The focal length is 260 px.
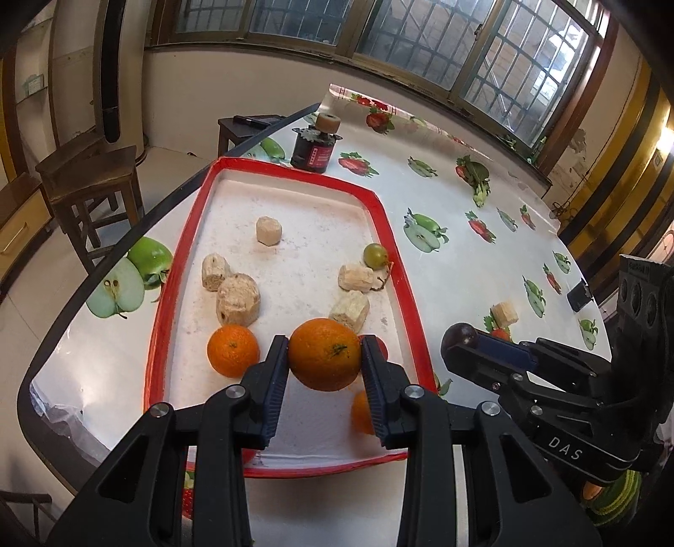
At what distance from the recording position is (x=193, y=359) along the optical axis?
0.17 metres

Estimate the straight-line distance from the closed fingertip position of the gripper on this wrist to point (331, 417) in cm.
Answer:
8.1

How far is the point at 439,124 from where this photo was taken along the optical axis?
111.3 cm

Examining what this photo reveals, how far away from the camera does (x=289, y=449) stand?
0.486 feet

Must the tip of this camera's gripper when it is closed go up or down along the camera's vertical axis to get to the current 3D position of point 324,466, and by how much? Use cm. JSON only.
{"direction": "down", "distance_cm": 9.9}

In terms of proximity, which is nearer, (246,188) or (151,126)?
(246,188)

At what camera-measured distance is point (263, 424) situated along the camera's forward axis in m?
0.07

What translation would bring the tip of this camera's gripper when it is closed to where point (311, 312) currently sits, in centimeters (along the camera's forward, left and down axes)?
(9.0, 1.0, -0.3)

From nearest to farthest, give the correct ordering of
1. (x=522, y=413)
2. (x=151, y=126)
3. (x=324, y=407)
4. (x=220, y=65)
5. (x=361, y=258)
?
1. (x=522, y=413)
2. (x=324, y=407)
3. (x=361, y=258)
4. (x=220, y=65)
5. (x=151, y=126)

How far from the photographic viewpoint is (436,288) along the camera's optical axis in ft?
0.96

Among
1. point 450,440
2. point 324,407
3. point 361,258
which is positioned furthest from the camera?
point 361,258

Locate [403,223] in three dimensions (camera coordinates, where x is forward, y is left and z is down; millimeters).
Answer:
(355, -114, -75)

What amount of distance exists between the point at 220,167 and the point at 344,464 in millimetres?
314

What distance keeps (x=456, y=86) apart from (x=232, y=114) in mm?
1325

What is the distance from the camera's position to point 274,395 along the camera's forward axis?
83 millimetres

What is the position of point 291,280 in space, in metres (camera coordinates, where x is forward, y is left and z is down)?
(0.233, 0.029, 0.004)

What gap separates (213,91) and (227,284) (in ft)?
5.45

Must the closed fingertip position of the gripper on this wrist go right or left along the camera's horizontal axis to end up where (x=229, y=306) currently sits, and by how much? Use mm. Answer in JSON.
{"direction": "left", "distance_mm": 65}

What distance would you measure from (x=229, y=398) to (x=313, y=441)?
115 mm

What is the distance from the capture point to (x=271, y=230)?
23.5cm

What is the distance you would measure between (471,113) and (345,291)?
1.43 meters

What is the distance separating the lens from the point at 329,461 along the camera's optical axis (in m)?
0.15

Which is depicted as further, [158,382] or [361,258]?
[361,258]

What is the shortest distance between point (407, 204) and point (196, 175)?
31.9 centimetres

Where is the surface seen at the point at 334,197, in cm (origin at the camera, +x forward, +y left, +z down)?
(32.5, -1.3, -10.1)

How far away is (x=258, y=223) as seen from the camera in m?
0.23

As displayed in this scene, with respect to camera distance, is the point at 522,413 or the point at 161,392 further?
the point at 161,392
